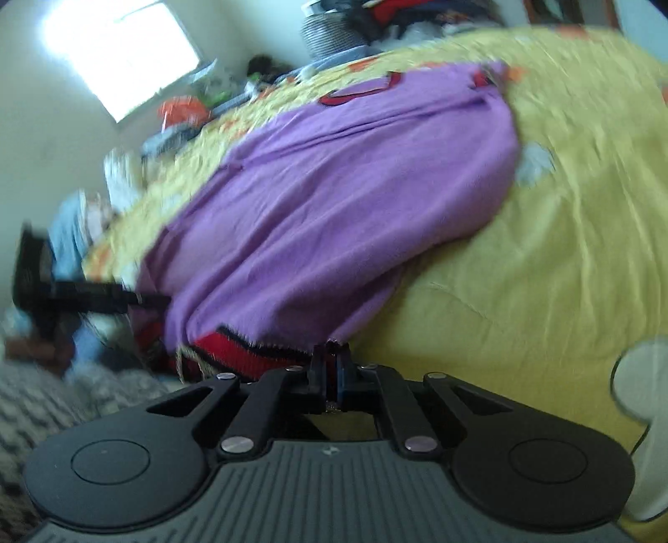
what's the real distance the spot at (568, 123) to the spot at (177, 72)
297.0 centimetres
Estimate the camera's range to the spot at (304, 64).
251.8 centimetres
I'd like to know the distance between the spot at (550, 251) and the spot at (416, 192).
10.6 centimetres
